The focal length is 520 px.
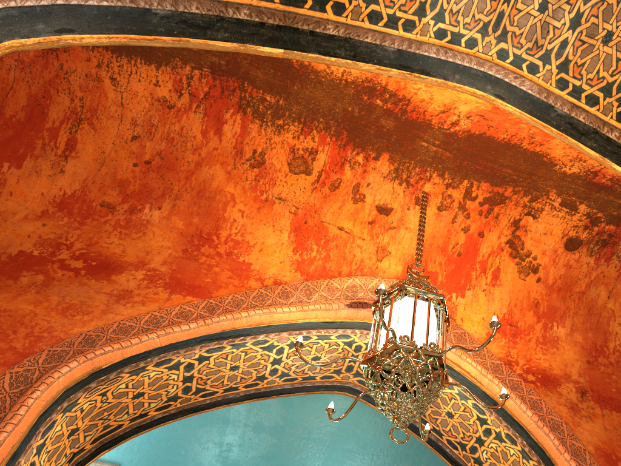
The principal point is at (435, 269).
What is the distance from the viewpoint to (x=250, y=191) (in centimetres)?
432

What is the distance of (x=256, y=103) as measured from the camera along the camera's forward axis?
4.08 metres

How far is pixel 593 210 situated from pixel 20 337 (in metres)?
4.32

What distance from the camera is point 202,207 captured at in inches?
166

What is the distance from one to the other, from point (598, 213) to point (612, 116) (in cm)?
184

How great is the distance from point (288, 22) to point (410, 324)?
1.65 metres

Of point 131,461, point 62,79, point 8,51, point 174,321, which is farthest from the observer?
point 131,461

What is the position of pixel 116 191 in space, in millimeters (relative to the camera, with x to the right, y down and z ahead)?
(-2523, -619, 4069)

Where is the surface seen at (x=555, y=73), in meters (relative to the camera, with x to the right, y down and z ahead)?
(0.66, -1.11, 2.92)

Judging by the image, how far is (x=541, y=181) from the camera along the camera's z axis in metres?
4.40

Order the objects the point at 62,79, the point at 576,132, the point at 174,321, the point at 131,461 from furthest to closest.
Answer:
the point at 131,461 > the point at 62,79 > the point at 174,321 > the point at 576,132

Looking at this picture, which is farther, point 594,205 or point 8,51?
point 594,205

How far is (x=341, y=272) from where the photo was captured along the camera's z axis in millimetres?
4408

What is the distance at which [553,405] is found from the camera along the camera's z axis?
14.3ft

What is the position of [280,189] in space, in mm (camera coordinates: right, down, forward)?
(-1321, -686, 4375)

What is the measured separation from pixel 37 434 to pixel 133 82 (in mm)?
2598

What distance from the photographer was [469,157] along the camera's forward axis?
4286mm

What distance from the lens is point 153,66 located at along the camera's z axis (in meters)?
3.91

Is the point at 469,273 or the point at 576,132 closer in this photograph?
the point at 576,132

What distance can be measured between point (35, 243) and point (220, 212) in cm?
126

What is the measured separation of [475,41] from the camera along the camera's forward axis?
2897mm

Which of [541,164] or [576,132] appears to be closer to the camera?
[576,132]

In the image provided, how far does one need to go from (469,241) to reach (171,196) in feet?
8.30
